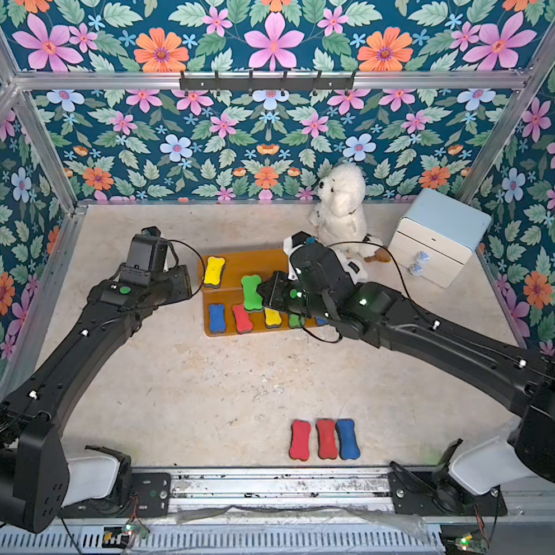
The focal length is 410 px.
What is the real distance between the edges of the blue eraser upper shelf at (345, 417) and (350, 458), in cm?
7.4
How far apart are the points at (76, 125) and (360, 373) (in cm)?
93.0
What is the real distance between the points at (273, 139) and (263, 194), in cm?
19.6
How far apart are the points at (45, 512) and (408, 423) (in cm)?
68.6
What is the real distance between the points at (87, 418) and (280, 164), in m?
0.79
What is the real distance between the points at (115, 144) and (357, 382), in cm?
85.5
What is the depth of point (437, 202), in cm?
101.8
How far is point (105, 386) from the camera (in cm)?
89.4
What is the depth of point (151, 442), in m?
0.82
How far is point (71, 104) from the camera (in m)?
1.02
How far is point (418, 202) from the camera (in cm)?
101.3
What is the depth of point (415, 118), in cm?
105.7
